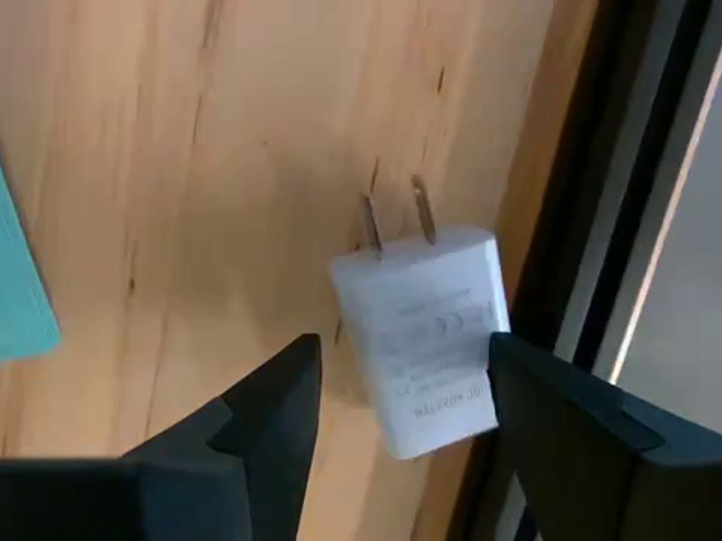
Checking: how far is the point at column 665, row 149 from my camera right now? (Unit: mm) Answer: 118 millimetres
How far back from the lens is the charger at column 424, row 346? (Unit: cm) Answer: 10.6 centimetres
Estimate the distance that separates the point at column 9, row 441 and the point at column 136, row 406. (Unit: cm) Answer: 3.0 centimetres
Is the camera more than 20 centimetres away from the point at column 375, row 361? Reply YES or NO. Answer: NO
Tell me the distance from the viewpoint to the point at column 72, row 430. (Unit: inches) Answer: 4.7 inches
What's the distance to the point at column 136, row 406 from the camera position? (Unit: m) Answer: 0.121 metres
